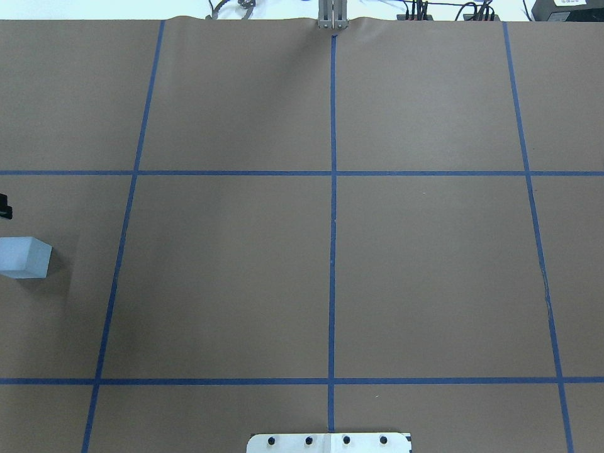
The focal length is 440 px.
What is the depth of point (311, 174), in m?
0.900
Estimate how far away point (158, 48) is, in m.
1.010
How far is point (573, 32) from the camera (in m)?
1.036
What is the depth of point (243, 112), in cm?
94.7
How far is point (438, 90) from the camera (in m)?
0.977
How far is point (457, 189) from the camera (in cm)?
89.2
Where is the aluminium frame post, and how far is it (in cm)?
(332, 14), 98.7 cm
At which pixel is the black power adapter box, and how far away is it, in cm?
(543, 11), 114.2 cm
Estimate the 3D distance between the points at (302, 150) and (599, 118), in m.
0.642
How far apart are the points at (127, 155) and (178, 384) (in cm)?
47.1
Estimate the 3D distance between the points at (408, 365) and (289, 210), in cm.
36.5
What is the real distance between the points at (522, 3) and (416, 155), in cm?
63.6
